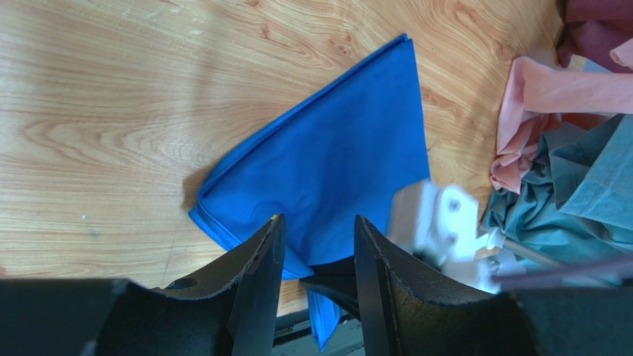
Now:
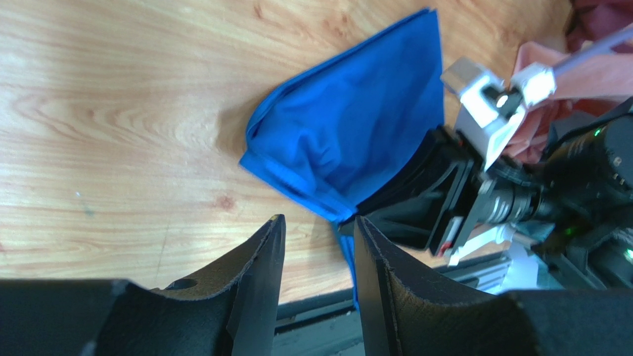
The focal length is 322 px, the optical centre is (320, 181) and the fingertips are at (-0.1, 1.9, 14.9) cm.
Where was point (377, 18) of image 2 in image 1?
[380, 35]
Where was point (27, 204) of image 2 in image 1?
[33, 229]
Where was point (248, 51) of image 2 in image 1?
[255, 71]
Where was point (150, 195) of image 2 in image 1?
[155, 215]
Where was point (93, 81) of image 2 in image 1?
[102, 105]
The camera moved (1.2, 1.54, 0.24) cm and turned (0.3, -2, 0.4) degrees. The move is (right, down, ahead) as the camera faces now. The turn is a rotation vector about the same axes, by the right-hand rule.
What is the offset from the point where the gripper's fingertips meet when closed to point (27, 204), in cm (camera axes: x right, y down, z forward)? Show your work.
Same point in image 1: (33, 229)
Lens distortion: small
Corrected for the turn = (33, 229) rotated by (-0.3, 2, -0.4) degrees = (53, 231)
Disparity in y = 231 − 204 = 27 px
Pixels from centre = 231 − 181 = 50 px
Depth = (focal length × move down − pixels from centre × move ahead) ÷ disparity = (322 × 1.54 − 50 × 0.24) ÷ 27 = (495.88 − 12) ÷ 27 = 483.88 ÷ 27 = 17.9 cm
Right of the camera ≈ -16.5 cm
Down from the camera ≈ 1.3 cm
From the fingertips = (right, down, depth) − fingertips = (-16.5, 1.3, 17.9) − (-0.1, 1.9, 14.9) = (-16.4, -0.6, 3.0) cm
Between the fingers? no
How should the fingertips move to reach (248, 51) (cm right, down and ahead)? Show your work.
Same point in image 1: (255, 71)
Lens distortion: small
Corrected for the turn = (255, 71) rotated by (-0.3, 2, -0.4) degrees = (266, 74)
Disparity in y = 74 − 51 = 23 px
Pixels from centre = 74 − 181 = -107 px
Depth = (focal length × move down − pixels from centre × move ahead) ÷ disparity = (322 × 1.54 − (-107) × 0.24) ÷ 23 = (495.88 − (-25.68)) ÷ 23 = 521.56 ÷ 23 = 22.7 cm
Right of the camera = (x − centre x) × depth ÷ focal length = (248 − 320) × 22.7 ÷ 322 = -5.1 cm
Down from the camera = (y − centre y) × depth ÷ focal length = (51 − 181) × 22.7 ÷ 322 = -9.2 cm
From the fingertips = (right, down, depth) − fingertips = (-5.1, -9.2, 22.7) − (-0.1, 1.9, 14.9) = (-5.0, -11.1, 7.8) cm
Between the fingers? no
